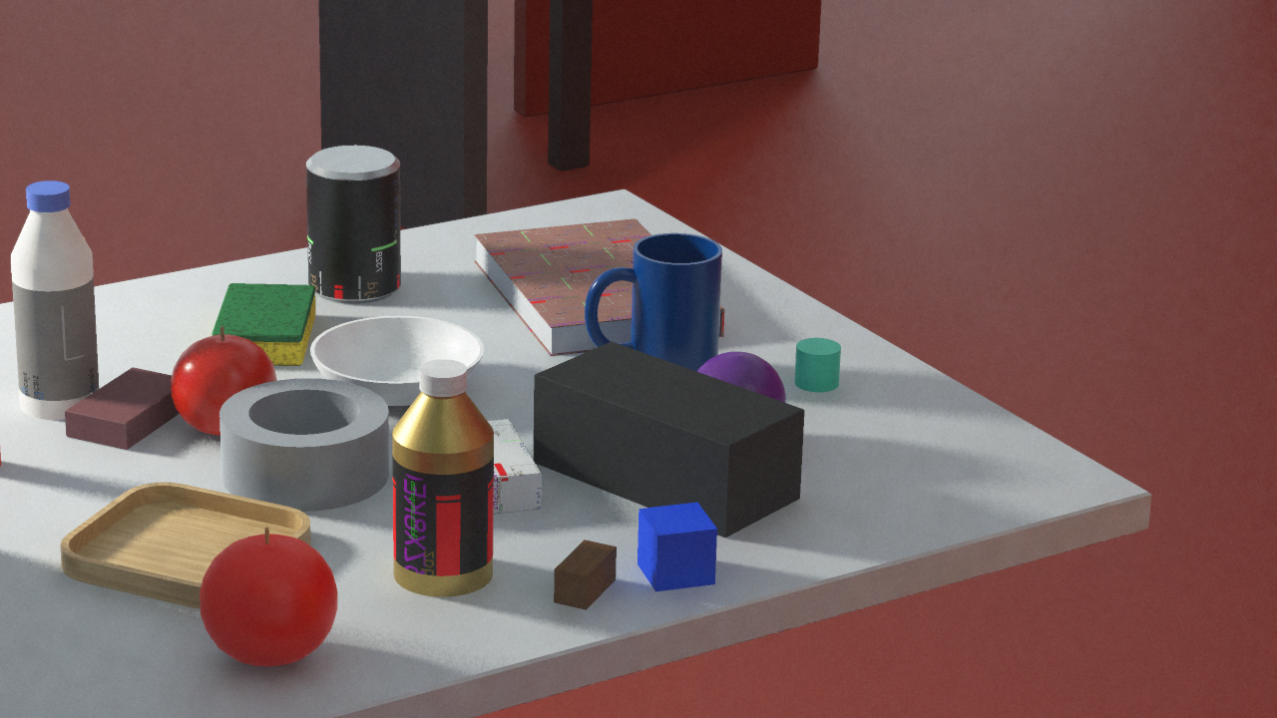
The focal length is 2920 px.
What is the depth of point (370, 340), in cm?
220.3
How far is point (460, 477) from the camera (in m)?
1.84
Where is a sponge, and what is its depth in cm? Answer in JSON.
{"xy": [270, 318], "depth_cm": 222.1}
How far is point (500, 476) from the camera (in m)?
1.97
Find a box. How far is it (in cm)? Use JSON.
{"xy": [123, 410], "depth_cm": 207.0}
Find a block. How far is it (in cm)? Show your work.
Pixel: (676, 546)
Endpoints: (677, 505), (677, 588)
Apparent size = 588 - 505 = 83 px
Real size ≈ 5.5 cm
Depth = focal length * real size / apparent size = 2920 * 5.5 / 83 = 193.5 cm
